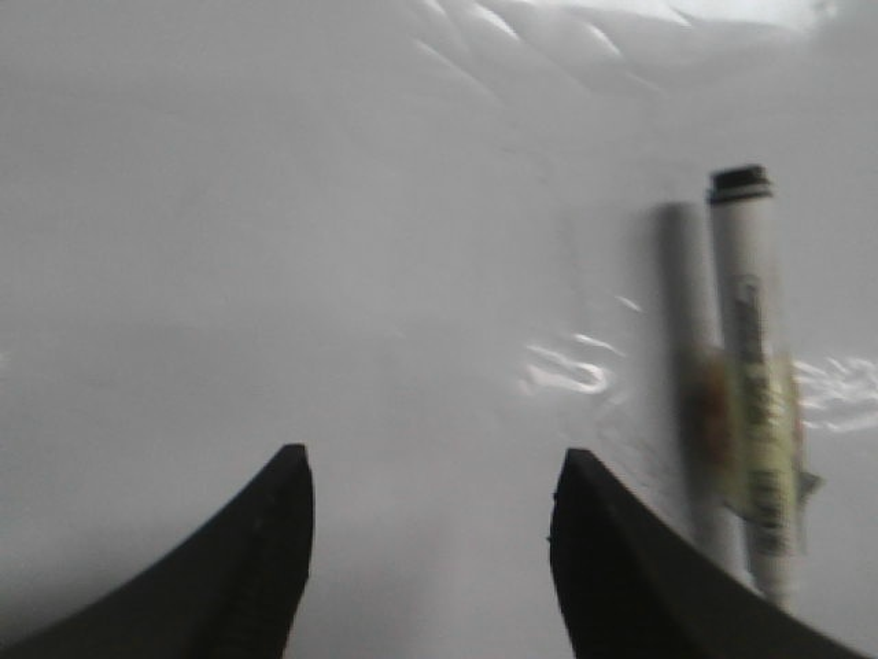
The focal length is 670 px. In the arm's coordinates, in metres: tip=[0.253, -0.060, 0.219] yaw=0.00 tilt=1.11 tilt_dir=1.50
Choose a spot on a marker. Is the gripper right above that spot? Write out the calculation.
Marker: pixel (760, 390)
Going straight down, the gripper lands at: (374, 652)
Offset right in the image ≈ 0.090 m
Offset up in the image ≈ 0.050 m
Image right, in the arm's axes = (cos(yaw), sin(yaw)) = (cos(0.00), sin(0.00)) = (1.000, 0.000)
Image up, in the arm's axes = (-sin(yaw), cos(yaw)) = (0.000, 1.000)
Move = offset right × image right + offset up × image up = 0.090 × (1.000, 0.000) + 0.050 × (0.000, 1.000) = (0.090, 0.050) m
Goal = tip + move = (0.253, -0.060) + (0.090, 0.050) = (0.343, -0.010) m
Length of the move = √(0.090² + 0.050²) = 0.103 m
Lined up (within 0.02 m)? 0.103 ≥ 0.02, so no
